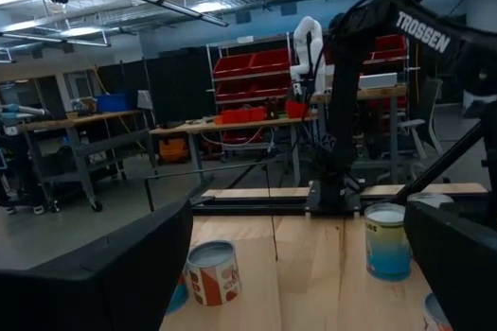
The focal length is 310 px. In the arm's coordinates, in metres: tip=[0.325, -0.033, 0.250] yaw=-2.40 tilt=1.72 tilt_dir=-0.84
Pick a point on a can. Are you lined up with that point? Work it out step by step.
Can: at (214, 280)
Going straight down, the gripper lands: below the picture
Error right in the picture ≈ -0.102 m
Error up in the picture ≈ 0.238 m
Picture right, in the arm's axes = (cos(yaw), sin(yaw)) = (cos(-2.40), sin(-2.40)) = (-0.737, -0.675)
Picture up, in the arm's axes = (-sin(yaw), cos(yaw)) = (0.675, -0.737)
Move = error right × picture right + error up × picture up = -0.102 × (-0.737, -0.675) + 0.238 × (0.675, -0.737) = (0.236, -0.107) m
New position = tip + move = (0.325, -0.033) + (0.236, -0.107) = (0.561, -0.140) m
Distance to move = √(0.236² + (-0.107)²) = 0.259 m
Lined up (within 0.02 m)? 0.259 ≥ 0.02, so no
